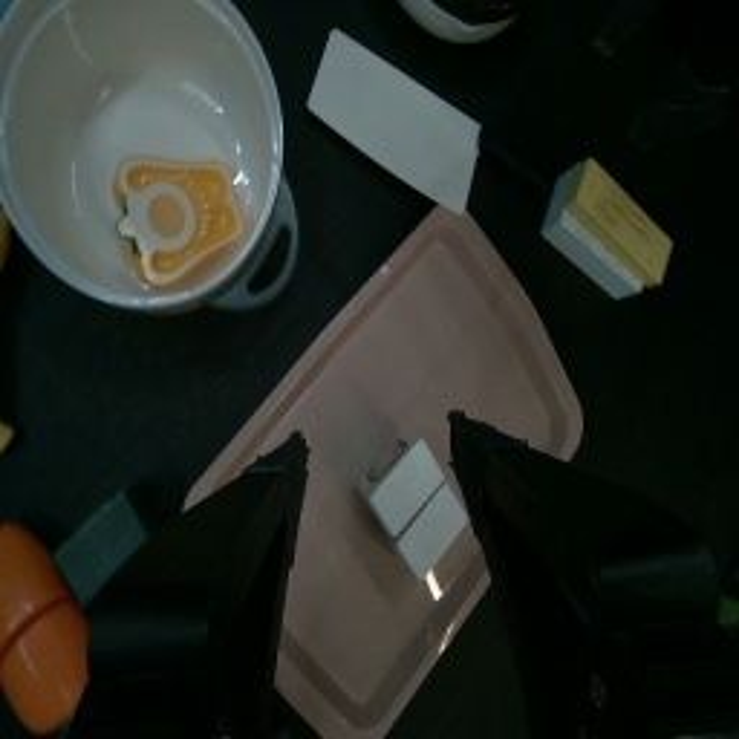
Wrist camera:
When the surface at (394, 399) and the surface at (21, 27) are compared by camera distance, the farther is the surface at (394, 399).
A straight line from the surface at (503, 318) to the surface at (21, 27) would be 28.3 cm long.
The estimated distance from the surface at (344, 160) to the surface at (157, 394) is 15.6 cm.
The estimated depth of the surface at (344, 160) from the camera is 28.9 cm.
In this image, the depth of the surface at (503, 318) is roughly 31.0 cm.
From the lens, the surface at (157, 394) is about 25.4 cm away.
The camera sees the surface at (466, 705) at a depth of 29.2 cm.
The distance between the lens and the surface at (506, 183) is 32.0 cm.
